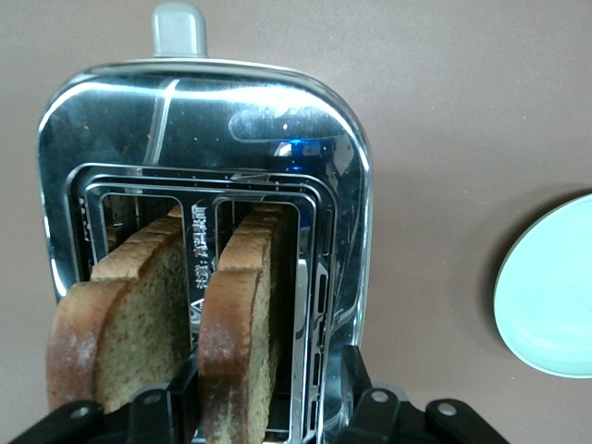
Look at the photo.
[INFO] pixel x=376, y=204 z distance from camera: 33.9 centimetres
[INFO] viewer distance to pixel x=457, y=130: 31.5 centimetres
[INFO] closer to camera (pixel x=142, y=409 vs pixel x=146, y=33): pixel x=142, y=409
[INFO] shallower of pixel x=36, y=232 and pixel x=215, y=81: pixel x=215, y=81
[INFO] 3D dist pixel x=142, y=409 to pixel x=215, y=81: 11.7 centimetres
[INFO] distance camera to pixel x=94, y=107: 14.2 centimetres
